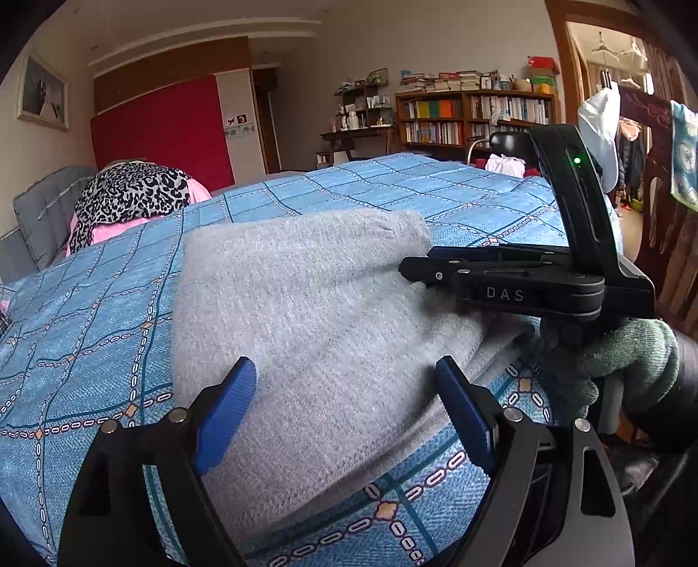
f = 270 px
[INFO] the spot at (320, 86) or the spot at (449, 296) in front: spot at (449, 296)
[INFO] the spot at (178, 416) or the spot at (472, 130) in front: spot at (178, 416)
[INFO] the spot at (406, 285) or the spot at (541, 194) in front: spot at (406, 285)
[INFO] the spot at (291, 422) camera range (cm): 10.1
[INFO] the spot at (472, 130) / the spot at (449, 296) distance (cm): 241.8
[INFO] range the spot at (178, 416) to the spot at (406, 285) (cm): 16.0
